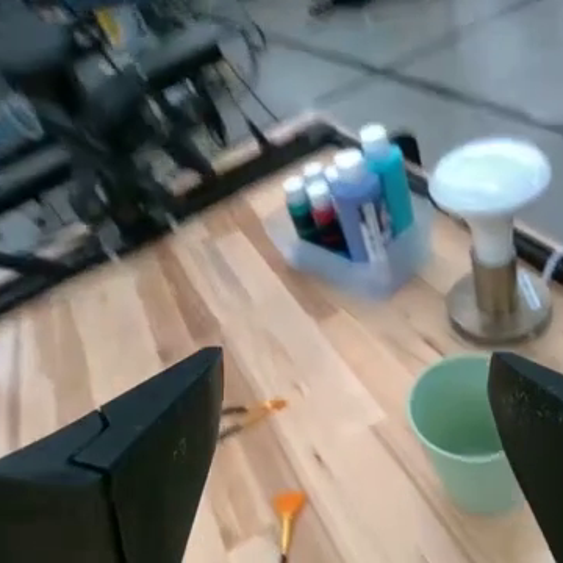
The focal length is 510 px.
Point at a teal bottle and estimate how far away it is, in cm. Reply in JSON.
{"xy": [385, 161], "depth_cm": 52.3}
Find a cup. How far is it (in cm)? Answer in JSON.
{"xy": [452, 419], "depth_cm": 38.1}
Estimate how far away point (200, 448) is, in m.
0.092
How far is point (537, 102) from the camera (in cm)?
255.1
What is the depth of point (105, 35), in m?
1.379
